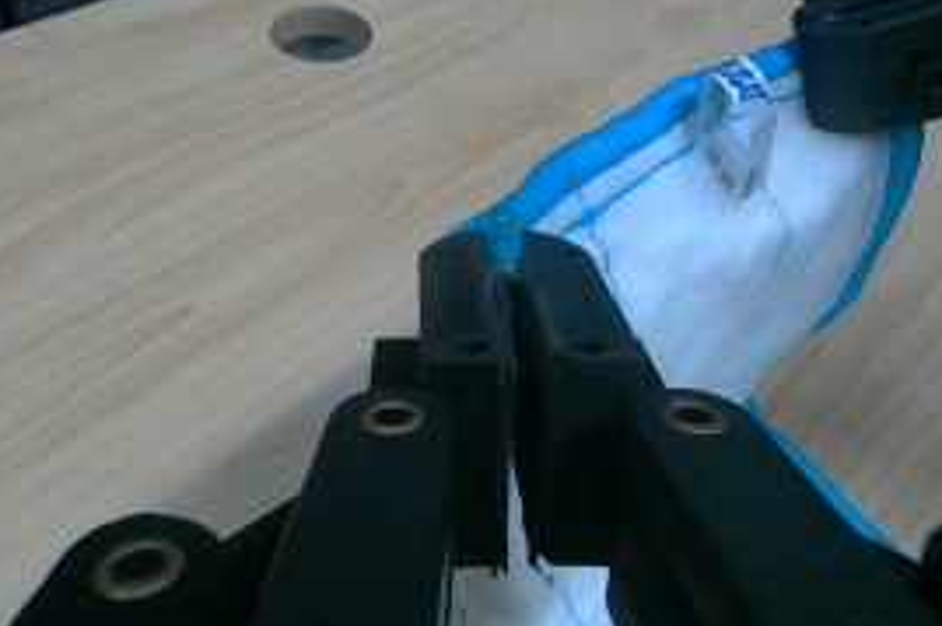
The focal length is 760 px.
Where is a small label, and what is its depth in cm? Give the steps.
Location: (740, 113)
Endpoints: (702, 153), (772, 106)
Size in the image = √((772 − 702)² + (153 − 106)²) = 84 px
Actual size ≈ 1.3 cm
Distance = focal length × actual size / size in the image = 760 × 1.3 / 84 = 11.8 cm
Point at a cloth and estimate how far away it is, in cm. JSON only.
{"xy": [733, 239], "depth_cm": 12.4}
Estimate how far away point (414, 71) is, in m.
0.359
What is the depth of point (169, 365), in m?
0.245
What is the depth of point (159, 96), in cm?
33.1
